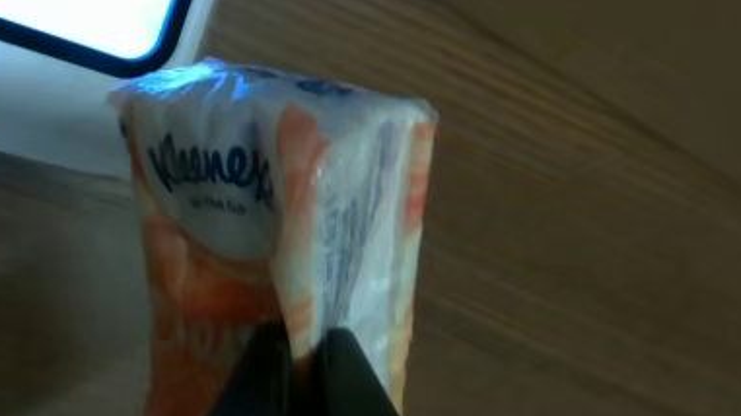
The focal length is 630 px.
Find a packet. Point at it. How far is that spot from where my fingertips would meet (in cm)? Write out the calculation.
Where the fingertips would meet: pixel (310, 358), depth ~ 9.5 cm
Packet: pixel (281, 158), depth ~ 8.7 cm
Forward = object depth - fingertip depth = 8.7 - 9.5 = -0.8 cm
Right of the fingertips ~ -0.4 cm
Down from the fingertips ~ -3.1 cm
Straight-line distance = sqrt(forward**2 + right**2 + down**2) = sqrt((-0.8)**2 + (-0.4)**2 + (-3.1)**2) = 3.2 cm
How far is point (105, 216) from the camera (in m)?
0.238
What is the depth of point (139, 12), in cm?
18.4
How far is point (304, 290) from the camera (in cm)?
8.6
